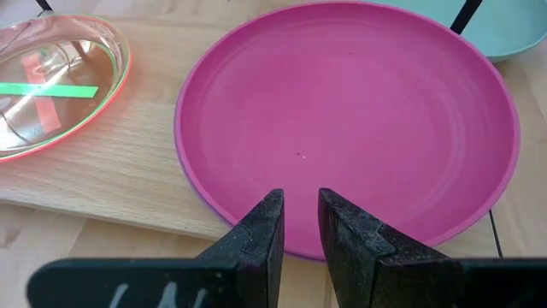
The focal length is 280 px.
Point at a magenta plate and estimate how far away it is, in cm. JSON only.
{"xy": [347, 115], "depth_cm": 19.3}
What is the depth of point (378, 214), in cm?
15.2
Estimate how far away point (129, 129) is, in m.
0.207
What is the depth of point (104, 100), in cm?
21.3
